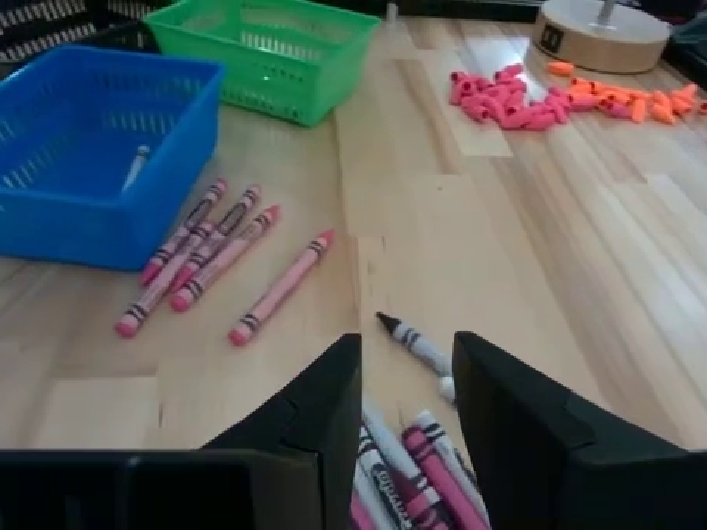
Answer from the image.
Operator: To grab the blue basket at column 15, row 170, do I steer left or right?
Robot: Pretty sure it's left.
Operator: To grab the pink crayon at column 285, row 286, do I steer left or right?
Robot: Pretty sure it's left.
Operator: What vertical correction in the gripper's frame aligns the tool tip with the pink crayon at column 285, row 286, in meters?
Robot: Shift 0.040 m down.
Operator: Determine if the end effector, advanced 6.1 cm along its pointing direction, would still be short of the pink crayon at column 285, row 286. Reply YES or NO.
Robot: YES
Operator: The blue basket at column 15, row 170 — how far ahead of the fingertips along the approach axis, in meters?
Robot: The blue basket at column 15, row 170 is 0.179 m ahead.
